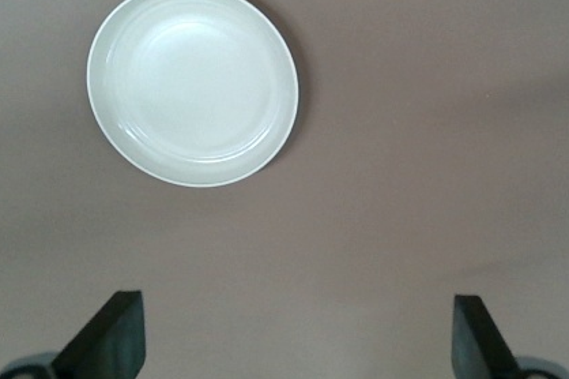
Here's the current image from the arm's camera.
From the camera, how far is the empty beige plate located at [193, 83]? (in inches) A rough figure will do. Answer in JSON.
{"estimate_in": 20}
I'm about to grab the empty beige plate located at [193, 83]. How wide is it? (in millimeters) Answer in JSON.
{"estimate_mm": 199}
